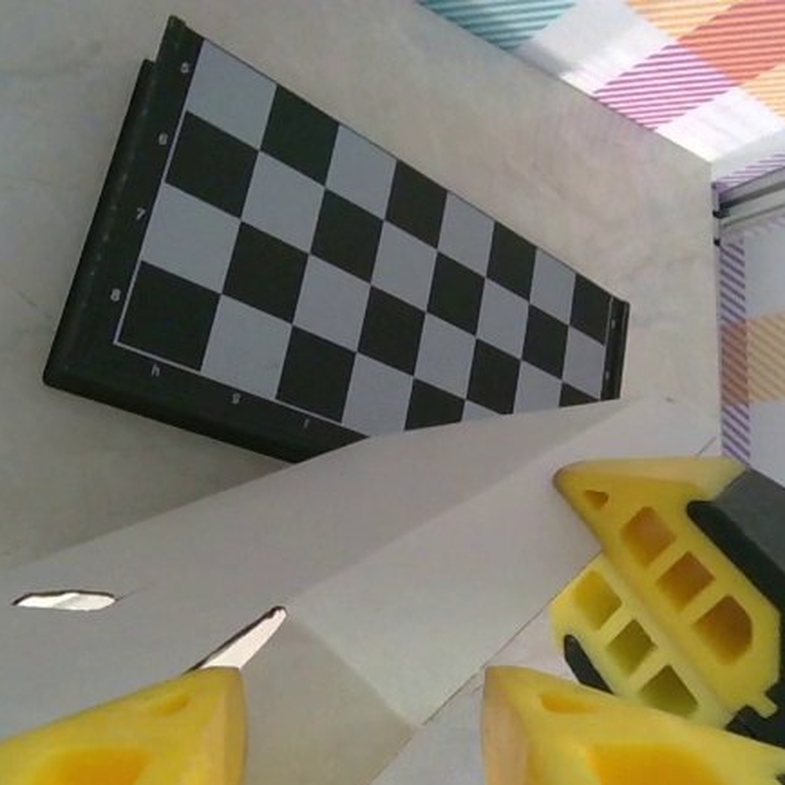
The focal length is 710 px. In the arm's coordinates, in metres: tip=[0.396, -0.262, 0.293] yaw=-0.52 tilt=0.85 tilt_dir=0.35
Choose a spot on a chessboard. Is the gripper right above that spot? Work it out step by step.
Chessboard: pixel (333, 308)
Spot straight below the gripper: (316, 691)
Offset right in the image ≈ 0.144 m
Offset up in the image ≈ 0.146 m
Image right, in the arm's axes = (cos(yaw), sin(yaw)) = (cos(-0.52), sin(-0.52)) = (0.868, -0.497)
Image up, in the arm's axes = (-sin(yaw), cos(yaw)) = (0.497, 0.868)
Move = offset right * image right + offset up * image up = 0.144 * (0.868, -0.497) + 0.146 * (0.497, 0.868) = (0.198, 0.055) m
Goal = tip + move = (0.396, -0.262) + (0.198, 0.055) = (0.594, -0.207) m
Distance to move = sqrt(0.198^2 + 0.055^2) = 0.205 m
Lined up (within 0.02 m)? 0.205 >= 0.02, so no
